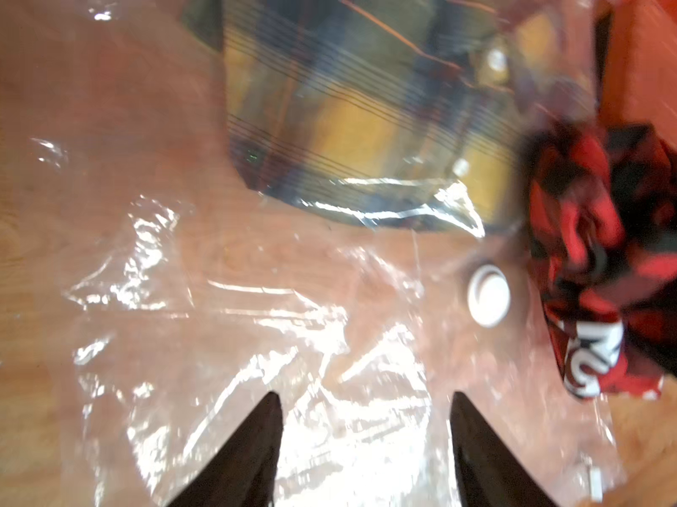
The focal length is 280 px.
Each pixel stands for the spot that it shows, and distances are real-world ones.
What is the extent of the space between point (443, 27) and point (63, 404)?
0.995ft

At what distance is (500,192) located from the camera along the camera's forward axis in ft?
0.779

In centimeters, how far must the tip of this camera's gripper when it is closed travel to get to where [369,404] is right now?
16.2

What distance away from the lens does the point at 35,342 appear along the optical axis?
0.173 m

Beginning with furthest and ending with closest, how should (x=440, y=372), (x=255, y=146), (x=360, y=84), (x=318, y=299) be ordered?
(x=440, y=372)
(x=318, y=299)
(x=255, y=146)
(x=360, y=84)

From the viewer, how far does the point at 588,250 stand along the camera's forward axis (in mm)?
212

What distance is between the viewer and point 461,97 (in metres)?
0.182

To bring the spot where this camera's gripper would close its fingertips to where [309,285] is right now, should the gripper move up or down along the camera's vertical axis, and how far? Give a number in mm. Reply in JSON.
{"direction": "up", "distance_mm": 25}

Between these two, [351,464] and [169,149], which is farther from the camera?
[351,464]

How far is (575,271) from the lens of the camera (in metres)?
0.223

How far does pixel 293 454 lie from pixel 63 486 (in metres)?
0.130

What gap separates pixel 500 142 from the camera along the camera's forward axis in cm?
21.3

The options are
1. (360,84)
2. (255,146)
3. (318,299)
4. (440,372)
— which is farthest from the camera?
(440,372)

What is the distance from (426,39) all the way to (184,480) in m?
0.301

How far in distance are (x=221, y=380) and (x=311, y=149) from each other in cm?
15.7

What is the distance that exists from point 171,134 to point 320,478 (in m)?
0.255

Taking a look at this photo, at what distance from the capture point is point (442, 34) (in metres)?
0.167

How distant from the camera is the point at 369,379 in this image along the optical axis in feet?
0.788

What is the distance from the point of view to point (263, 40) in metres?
0.162

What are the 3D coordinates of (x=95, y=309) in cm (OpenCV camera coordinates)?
(-14.1, 3.1, 18.1)

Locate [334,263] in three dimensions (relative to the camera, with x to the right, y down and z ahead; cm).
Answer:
(-0.2, 0.7, 22.7)

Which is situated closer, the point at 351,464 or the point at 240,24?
the point at 240,24

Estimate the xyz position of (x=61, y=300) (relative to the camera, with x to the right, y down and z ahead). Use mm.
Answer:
(-155, 25, 176)

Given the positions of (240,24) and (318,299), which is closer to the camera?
(240,24)

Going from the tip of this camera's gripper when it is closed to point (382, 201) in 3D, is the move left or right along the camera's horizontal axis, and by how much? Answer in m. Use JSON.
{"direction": "right", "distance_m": 0.024}

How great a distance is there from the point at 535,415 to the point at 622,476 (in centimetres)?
22.1

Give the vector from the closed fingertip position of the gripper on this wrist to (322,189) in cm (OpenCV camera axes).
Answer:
(-1.8, -8.9, 9.8)
